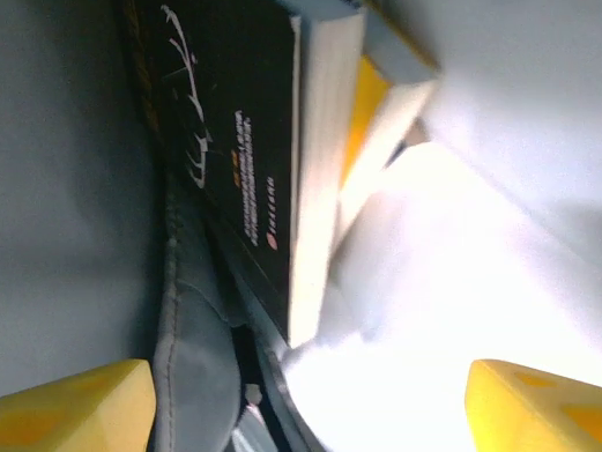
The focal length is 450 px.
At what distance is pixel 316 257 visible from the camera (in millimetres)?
162

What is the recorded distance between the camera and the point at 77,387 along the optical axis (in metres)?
0.078

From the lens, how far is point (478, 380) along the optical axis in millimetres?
88

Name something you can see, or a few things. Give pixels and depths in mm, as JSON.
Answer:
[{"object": "dark book", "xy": [220, 128], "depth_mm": 168}]

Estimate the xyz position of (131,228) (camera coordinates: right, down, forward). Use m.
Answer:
(-0.093, 0.001, 0.249)

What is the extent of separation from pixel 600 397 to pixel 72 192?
216 mm

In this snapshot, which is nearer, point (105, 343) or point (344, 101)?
point (344, 101)

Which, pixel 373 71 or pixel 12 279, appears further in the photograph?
pixel 12 279

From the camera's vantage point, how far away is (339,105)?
11.8cm

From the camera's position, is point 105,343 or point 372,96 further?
point 105,343

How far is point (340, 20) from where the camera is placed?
10.0 centimetres

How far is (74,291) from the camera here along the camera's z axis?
0.211 metres

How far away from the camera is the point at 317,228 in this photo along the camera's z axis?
0.493ft

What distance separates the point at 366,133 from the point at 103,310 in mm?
166

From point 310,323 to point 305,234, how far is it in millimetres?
60

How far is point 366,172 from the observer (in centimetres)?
14.3

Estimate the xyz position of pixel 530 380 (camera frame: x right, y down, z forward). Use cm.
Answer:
(4.0, 2.7, 7.9)

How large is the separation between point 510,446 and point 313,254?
0.094 meters
